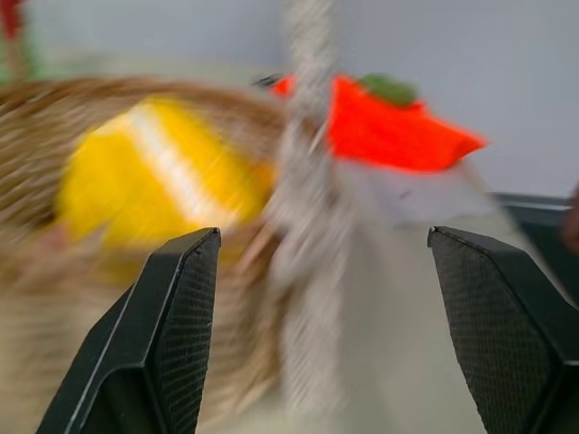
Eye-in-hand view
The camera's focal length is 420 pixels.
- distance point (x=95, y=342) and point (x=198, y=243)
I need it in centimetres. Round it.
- About 3 cm
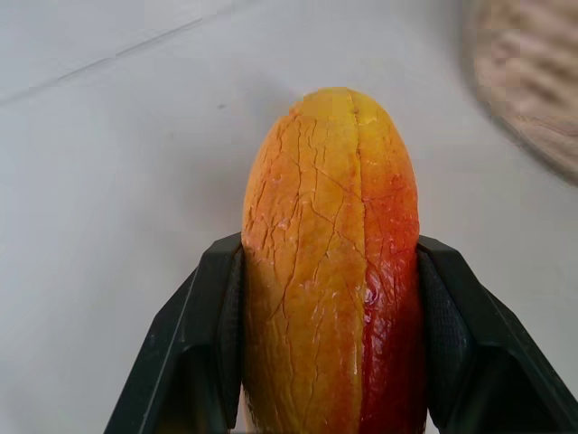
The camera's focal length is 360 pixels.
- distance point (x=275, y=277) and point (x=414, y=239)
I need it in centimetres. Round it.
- About 3 cm
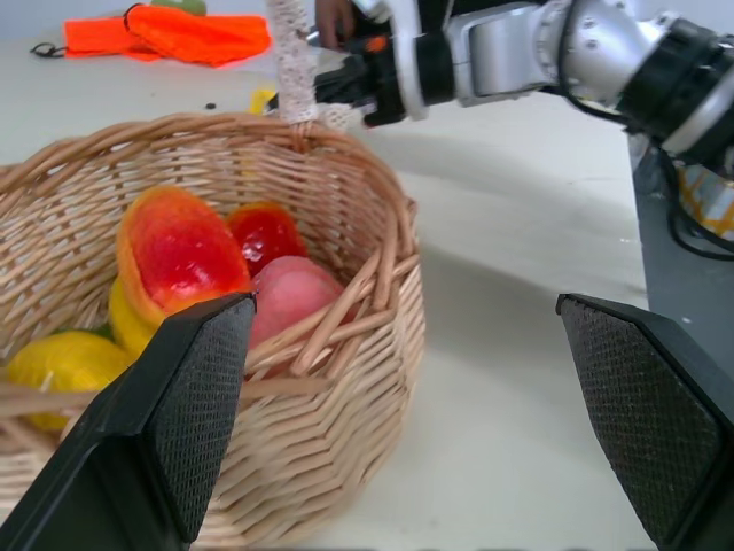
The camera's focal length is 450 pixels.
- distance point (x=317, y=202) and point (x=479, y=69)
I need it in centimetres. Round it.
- About 14 cm
